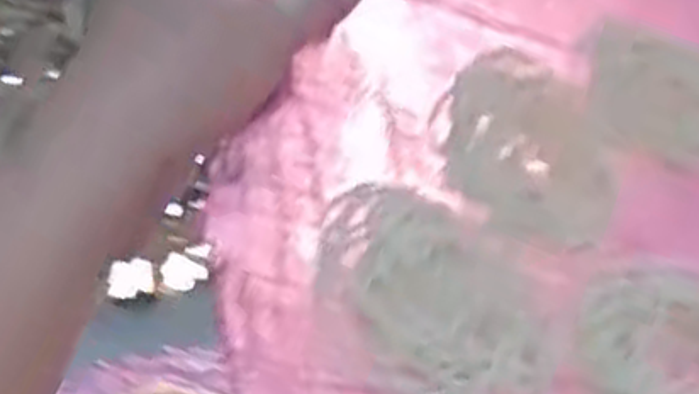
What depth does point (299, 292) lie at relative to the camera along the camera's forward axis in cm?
34.4

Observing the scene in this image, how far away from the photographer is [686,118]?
45.8 cm

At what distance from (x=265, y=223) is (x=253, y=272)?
0.015 meters

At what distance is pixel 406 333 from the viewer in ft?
1.161

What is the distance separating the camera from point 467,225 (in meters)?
0.393

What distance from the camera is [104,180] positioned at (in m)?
0.325

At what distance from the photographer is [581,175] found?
428 millimetres

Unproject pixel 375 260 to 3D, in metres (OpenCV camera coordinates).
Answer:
(0.007, 0.018, 0.363)

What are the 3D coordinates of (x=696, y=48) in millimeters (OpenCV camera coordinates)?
(131, -56, 484)

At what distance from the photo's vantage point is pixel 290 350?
335 mm

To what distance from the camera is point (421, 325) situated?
35.9 cm

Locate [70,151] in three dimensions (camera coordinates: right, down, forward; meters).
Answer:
(-0.070, -0.011, 0.319)

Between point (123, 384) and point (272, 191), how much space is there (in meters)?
0.338

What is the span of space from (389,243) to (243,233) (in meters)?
0.048

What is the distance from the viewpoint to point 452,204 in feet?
1.299
